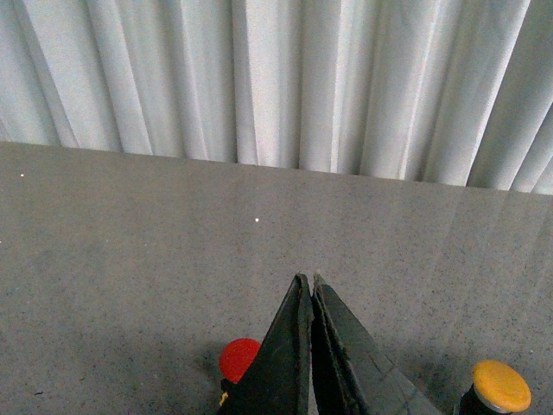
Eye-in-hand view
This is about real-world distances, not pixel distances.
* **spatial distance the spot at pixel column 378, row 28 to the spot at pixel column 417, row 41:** 0.072 m.
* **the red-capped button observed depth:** 0.270 m.
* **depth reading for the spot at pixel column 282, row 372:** 0.063 m.
